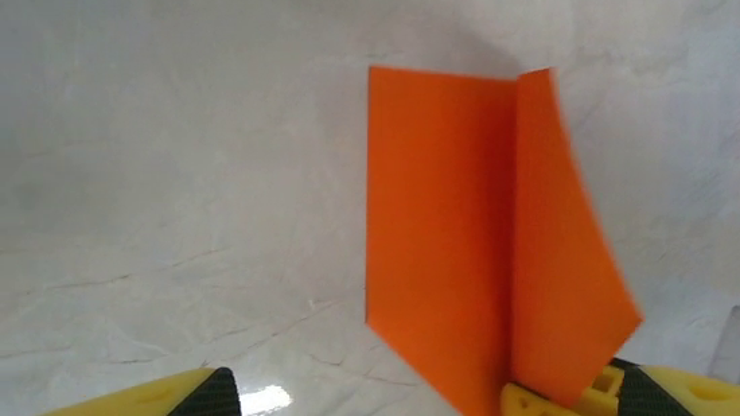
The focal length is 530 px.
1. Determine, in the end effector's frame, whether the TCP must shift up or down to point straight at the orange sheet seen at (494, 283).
down
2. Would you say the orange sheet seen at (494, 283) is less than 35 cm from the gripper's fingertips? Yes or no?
yes
